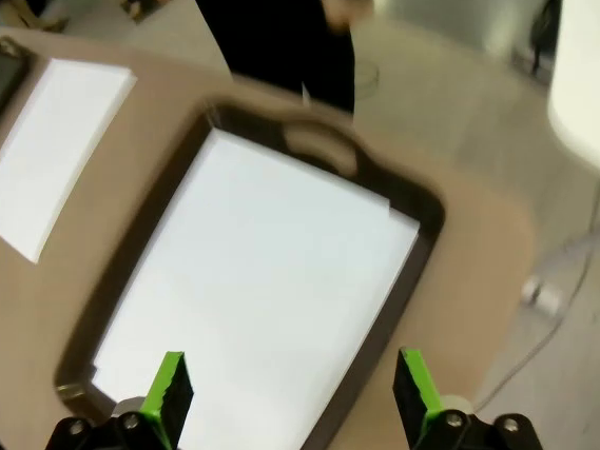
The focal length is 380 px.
Camera distance of the white sheet seen at 268,317? Maybe 35.8 centimeters.
Find which of pixel 90,140 and pixel 321,411 lies farther from the camera. Pixel 90,140.
Which is at less depth: pixel 525,240 or pixel 423,79? Closer: pixel 525,240
What distance separates pixel 71,366 from the camera? Its depth is about 35.3 centimeters.
Which is nearer to the camera, would you say: pixel 410,419 or pixel 257,349? Looks like pixel 410,419.
Let me check the distance from pixel 321,411 to the white sheet seen at 268,317. About 10.4 centimeters, straight-line.
